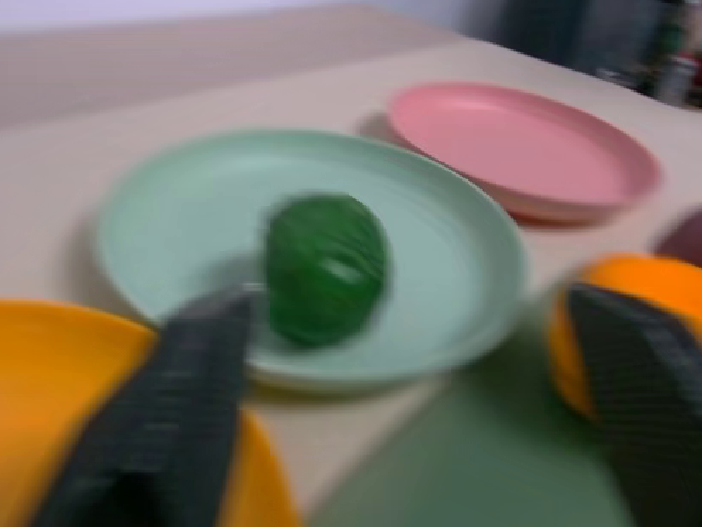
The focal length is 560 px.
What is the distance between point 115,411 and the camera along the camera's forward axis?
0.07 meters

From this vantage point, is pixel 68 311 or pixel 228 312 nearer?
pixel 228 312

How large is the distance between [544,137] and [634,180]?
0.09 m

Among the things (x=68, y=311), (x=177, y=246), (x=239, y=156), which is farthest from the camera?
(x=239, y=156)

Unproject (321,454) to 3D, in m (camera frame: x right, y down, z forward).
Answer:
(-0.010, 0.063, 0.183)

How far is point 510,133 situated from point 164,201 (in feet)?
0.91

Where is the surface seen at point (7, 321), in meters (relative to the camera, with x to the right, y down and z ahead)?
(-0.116, 0.020, 0.188)

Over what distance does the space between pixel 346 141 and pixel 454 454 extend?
0.20 meters

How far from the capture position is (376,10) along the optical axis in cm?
78.8

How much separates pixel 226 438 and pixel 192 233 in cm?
19.4

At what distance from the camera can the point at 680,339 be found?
76 millimetres

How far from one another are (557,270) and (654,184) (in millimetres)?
113

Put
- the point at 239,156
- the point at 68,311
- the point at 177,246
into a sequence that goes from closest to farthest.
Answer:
the point at 68,311 → the point at 177,246 → the point at 239,156

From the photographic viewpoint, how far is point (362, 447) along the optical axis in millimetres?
187

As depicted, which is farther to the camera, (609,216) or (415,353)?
(609,216)

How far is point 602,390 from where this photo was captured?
3.43 inches

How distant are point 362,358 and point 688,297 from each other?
0.12 m

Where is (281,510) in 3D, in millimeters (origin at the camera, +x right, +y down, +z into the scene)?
(-18, 65, 146)

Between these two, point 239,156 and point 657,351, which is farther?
point 239,156

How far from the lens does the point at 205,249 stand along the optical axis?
0.831 feet

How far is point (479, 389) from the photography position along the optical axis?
0.701 feet

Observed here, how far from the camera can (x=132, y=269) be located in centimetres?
23.2

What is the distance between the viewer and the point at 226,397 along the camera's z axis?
81 millimetres
